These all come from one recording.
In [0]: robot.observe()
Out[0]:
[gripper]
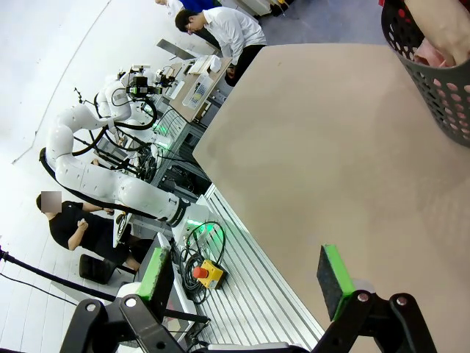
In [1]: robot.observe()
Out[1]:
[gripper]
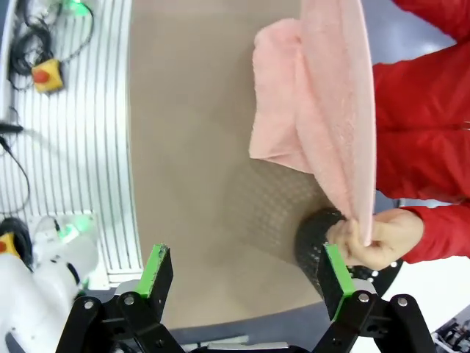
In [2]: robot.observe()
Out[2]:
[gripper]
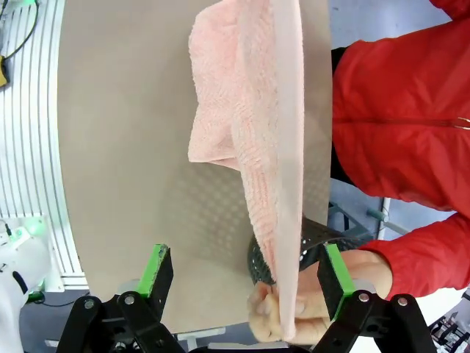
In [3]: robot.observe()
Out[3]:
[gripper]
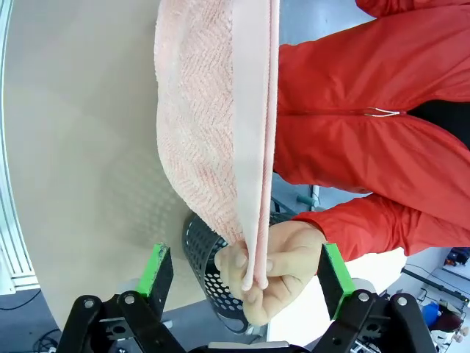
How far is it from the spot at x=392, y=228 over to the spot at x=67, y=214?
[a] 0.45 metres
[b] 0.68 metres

[b] 0.68 metres

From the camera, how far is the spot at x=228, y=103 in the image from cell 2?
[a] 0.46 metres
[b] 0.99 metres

[a] 0.46 metres

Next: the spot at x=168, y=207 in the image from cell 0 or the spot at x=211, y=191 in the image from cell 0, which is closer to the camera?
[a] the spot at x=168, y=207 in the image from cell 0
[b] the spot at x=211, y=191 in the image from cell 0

[a] the spot at x=168, y=207 in the image from cell 0

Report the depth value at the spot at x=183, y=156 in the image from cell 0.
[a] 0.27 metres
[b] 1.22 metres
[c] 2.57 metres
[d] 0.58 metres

[c] 2.57 metres

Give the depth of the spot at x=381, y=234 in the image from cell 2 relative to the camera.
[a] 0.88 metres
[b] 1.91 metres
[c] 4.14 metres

[b] 1.91 metres

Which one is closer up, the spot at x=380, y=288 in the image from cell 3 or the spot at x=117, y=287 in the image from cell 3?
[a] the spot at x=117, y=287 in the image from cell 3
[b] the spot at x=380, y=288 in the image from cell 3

[a] the spot at x=117, y=287 in the image from cell 3

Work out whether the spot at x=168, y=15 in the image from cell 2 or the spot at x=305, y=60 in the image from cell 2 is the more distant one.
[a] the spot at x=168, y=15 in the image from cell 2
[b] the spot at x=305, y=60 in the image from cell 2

[b] the spot at x=305, y=60 in the image from cell 2

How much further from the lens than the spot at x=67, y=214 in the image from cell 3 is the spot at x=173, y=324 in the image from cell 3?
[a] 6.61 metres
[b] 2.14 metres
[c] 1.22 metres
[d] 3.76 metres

[c] 1.22 metres

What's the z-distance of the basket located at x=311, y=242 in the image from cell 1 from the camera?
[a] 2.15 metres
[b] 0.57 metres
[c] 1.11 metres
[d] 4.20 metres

[b] 0.57 metres

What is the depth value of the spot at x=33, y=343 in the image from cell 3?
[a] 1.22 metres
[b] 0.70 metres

[a] 1.22 metres

